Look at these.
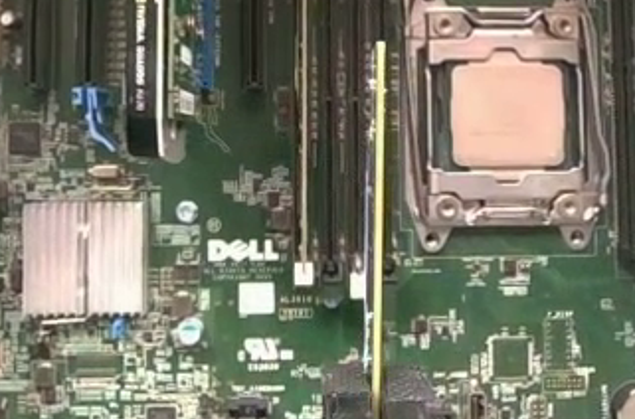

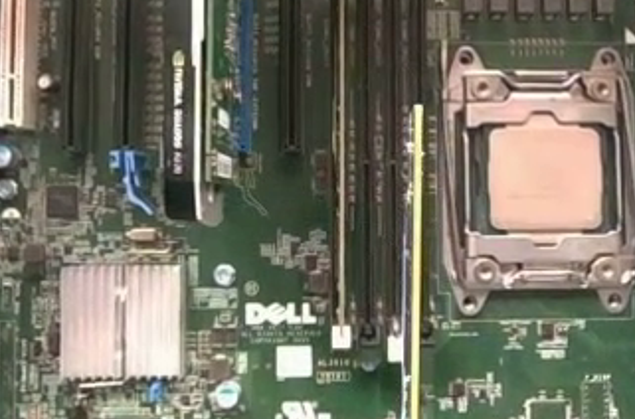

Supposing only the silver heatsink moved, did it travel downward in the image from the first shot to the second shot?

yes

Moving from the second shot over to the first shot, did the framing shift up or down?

down

